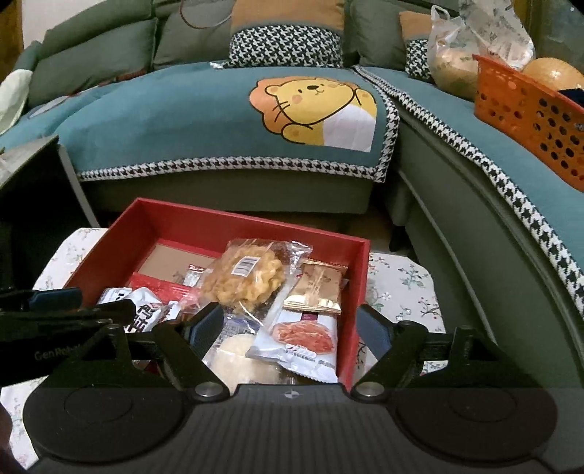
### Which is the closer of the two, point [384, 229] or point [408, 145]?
Point [408, 145].

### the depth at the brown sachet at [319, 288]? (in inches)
Around 9.8 in.

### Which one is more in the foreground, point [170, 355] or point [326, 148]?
Point [170, 355].

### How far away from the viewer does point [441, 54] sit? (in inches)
Around 17.8 in.

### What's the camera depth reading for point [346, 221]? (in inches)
Around 26.0 in.

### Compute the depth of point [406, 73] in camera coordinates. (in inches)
Around 26.3 in.

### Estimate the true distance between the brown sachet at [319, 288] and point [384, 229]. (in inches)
Around 18.8 in.

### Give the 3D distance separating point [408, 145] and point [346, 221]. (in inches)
Around 10.1 in.

